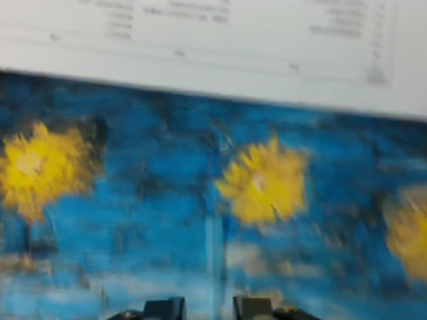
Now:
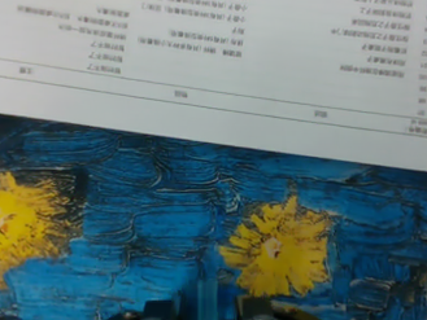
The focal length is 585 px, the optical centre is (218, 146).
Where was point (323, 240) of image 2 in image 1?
[300, 174]
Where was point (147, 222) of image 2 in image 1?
[155, 161]
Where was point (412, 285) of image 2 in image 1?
[373, 211]
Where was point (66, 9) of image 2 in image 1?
out of view
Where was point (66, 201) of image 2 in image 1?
[90, 146]
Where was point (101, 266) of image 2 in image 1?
[121, 199]
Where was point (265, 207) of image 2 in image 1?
[252, 147]
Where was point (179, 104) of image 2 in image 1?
[179, 62]
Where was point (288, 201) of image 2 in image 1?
[270, 142]
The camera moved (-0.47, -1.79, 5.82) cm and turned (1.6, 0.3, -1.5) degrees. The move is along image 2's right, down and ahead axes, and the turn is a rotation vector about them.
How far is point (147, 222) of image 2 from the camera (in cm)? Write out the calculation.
Match in image 1: (155, 161)
Lens distortion: small
Corrected for the turn = (155, 161) rotated by (-1.6, -0.3, 1.5) degrees = (151, 176)
Shift in y = 176 - 222 = -46 px
Pixels from centre = 176 - 146 = 30 px
Depth = (focal length * move down - pixels from centre * move ahead) / shift = (585 * (-1.79) - 30 * 5.82) / (-46) = (-1047.15 - 174.6) / (-46) = -1221.75 / (-46) = 26.6 cm
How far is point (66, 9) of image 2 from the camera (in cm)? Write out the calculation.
Match in image 1: out of view, so can't triangulate
Estimated depth ~ 25.0 cm
